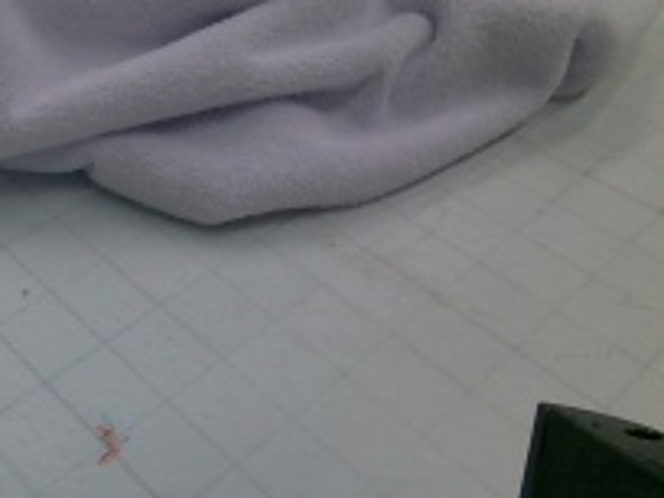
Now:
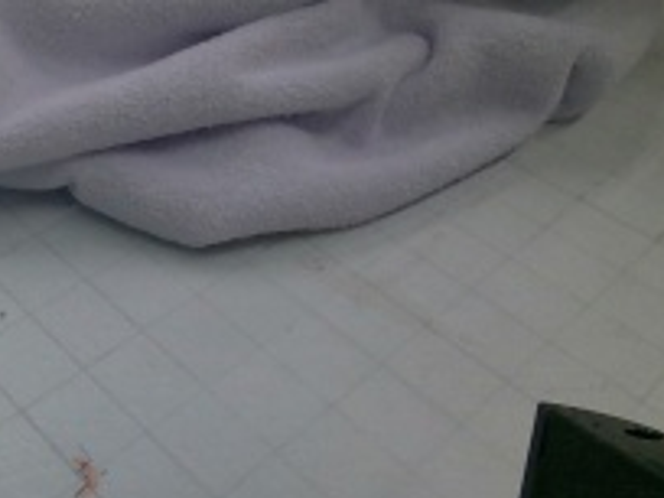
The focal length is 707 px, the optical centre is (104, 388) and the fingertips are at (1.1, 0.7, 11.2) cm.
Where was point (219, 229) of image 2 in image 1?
[233, 207]
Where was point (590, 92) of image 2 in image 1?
[594, 68]
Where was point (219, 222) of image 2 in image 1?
[233, 200]
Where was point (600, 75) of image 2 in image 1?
[603, 50]
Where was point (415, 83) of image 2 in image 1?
[420, 61]
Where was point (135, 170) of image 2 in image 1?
[151, 151]
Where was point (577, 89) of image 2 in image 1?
[581, 65]
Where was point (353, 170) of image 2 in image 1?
[362, 148]
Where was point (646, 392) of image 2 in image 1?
[651, 357]
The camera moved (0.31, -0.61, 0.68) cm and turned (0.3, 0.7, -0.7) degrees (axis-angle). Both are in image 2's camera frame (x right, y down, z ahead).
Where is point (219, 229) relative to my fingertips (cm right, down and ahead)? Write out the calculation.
In image 1: (233, 207)
Lens distortion: small
With the camera's turn undone = (233, 207) rotated by (-0.3, -0.7, 0.7) degrees = (226, 213)
Disparity in y = 213 - 229 = -16 px
Pixels from centre = 213 - 388 = -175 px
Depth = (focal length · move down - pixels from centre · move ahead) / disparity = (707 · (-0.61) - (-175) · 0.68) / (-16) = (-431.27 - (-119)) / (-16) = -312.27 / (-16) = 19.5 cm
Right of the camera = (x - centre x) · depth / focal length = (219 - 104) · 19.5 / 707 = 3.2 cm
Down from the camera = (y - centre y) · depth / focal length = (229 - 388) · 19.5 / 707 = -4.4 cm
From the fingertips = (right, down, depth) - fingertips = (3.2, -4.4, 19.5) - (1.1, 0.7, 11.2) = (2.1, -5.1, 8.3) cm
Between the fingers? no
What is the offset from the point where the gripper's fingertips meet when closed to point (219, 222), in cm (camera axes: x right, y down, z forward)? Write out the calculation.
In image 1: (233, 200)
Lens distortion: small
With the camera's turn undone = (233, 200) rotated by (-0.3, -0.7, 0.7) degrees = (226, 206)
Disparity in y = 206 - 222 = -16 px
Pixels from centre = 206 - 388 = -182 px
Depth = (focal length · move down - pixels from centre · move ahead) / disparity = (707 · (-0.61) - (-182) · 0.68) / (-16) = (-431.27 - (-123.76)) / (-16) = -307.51 / (-16) = 19.2 cm
Right of the camera = (x - centre x) · depth / focal length = (219 - 104) · 19.2 / 707 = 3.1 cm
Down from the camera = (y - centre y) · depth / focal length = (222 - 388) · 19.2 / 707 = -4.5 cm
From the fingertips = (right, down, depth) - fingertips = (3.1, -4.5, 19.2) - (1.1, 0.7, 11.2) = (2.0, -5.2, 8.0) cm
Between the fingers? no
